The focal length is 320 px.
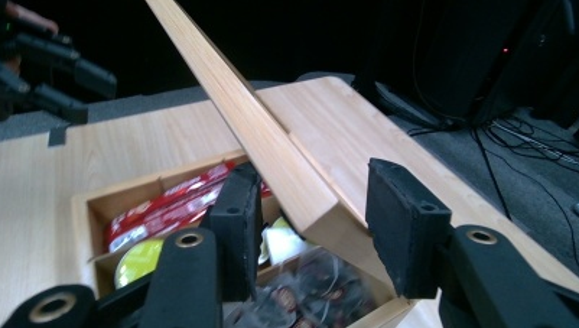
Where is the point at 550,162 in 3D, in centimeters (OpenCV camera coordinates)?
(130.3, -0.7, 155.8)

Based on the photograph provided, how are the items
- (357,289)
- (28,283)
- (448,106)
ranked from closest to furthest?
(357,289), (28,283), (448,106)

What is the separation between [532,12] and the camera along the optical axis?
1.201m

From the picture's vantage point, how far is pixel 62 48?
29.8cm

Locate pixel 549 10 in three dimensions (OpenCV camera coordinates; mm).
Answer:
(963, -568, 1157)

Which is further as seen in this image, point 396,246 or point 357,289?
point 357,289

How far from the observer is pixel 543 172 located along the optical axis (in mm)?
1495

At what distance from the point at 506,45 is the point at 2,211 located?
65.65 inches

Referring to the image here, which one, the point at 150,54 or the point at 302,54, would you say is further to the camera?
the point at 302,54

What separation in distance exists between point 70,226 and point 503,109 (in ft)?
6.396

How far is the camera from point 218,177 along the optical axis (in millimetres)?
327

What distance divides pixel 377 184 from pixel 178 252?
5.7 centimetres

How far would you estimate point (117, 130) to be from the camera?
1.567 feet

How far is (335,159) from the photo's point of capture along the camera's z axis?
472mm

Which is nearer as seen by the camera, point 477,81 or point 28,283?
point 28,283

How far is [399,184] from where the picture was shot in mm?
83

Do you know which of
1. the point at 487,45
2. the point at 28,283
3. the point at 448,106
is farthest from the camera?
the point at 448,106

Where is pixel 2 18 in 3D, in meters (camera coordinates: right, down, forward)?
(-0.257, -0.131, 0.278)

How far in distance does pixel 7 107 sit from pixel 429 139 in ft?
5.430

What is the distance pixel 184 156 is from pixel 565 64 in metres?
2.061

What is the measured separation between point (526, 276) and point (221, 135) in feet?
1.523

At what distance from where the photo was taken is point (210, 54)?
0.455 feet

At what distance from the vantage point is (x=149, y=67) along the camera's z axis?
1380 mm
